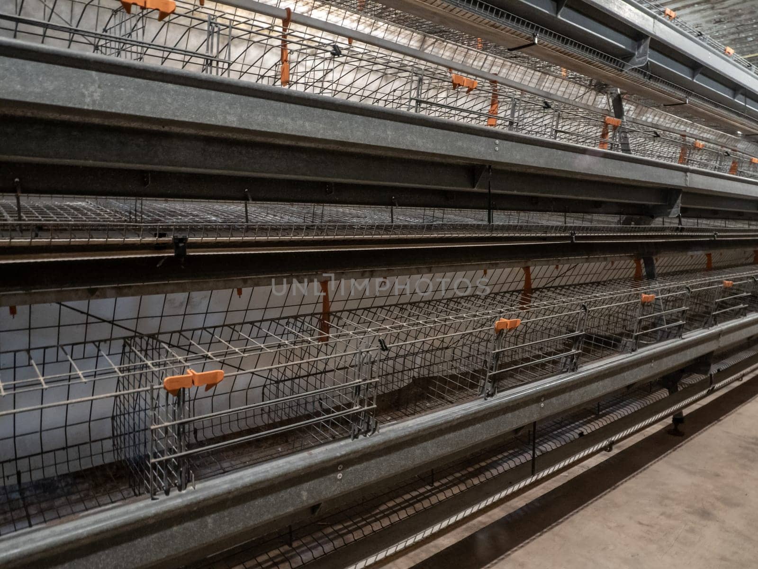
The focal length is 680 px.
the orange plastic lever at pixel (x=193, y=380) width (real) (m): 0.03
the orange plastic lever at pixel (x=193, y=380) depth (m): 1.46
